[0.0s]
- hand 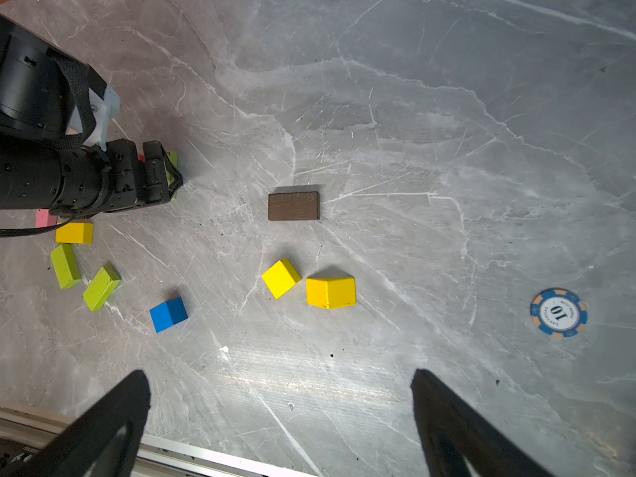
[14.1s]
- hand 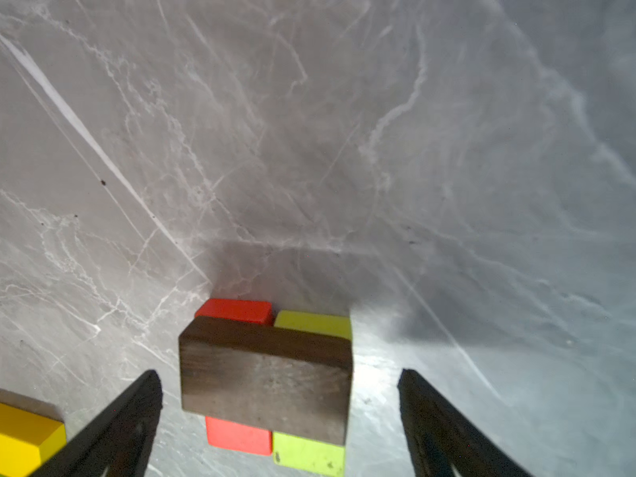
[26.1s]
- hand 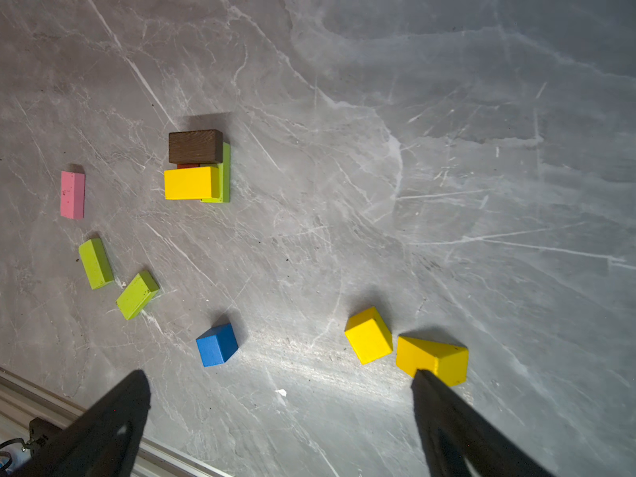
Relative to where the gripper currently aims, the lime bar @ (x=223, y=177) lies 5.6 cm left and 0.7 cm up.
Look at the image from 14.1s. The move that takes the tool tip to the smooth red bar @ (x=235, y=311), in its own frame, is 1.7 cm left, 1.1 cm up and 2.3 cm forward.
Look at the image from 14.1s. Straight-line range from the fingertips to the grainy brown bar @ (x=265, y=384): 0.6 cm.
